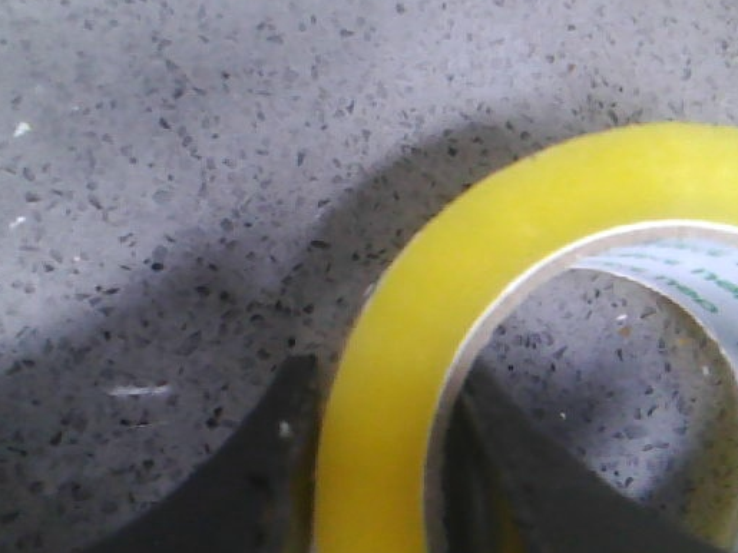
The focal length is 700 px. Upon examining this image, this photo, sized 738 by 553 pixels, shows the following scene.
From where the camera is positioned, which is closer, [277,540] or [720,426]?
[277,540]

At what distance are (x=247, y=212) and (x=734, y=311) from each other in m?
0.099

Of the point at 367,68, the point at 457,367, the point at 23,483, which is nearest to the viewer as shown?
the point at 457,367

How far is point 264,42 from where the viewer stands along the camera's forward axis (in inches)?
5.78

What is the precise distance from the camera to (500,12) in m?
0.158

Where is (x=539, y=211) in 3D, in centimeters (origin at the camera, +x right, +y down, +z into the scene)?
(2.5, -0.9, 10.2)

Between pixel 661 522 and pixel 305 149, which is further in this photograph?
pixel 305 149

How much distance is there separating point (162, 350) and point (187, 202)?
2.9cm

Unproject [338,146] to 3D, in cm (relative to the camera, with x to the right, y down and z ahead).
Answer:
(-0.6, -2.7, 14.8)

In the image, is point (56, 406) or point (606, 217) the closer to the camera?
point (606, 217)

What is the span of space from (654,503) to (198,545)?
0.121m

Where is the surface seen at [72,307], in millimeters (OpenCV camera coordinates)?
(-55, 6, 135)

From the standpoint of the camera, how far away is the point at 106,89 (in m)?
0.140

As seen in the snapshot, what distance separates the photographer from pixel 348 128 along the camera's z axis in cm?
14.9

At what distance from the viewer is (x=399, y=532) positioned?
0.320 feet

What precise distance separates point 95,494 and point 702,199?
115 millimetres

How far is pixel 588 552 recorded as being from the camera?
6.2 cm

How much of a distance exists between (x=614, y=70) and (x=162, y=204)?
0.106 m

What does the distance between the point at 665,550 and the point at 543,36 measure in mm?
126

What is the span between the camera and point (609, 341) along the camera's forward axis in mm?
156

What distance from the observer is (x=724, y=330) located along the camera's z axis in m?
0.150

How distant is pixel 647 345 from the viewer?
0.517 feet

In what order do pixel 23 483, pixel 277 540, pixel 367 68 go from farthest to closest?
pixel 367 68 → pixel 23 483 → pixel 277 540
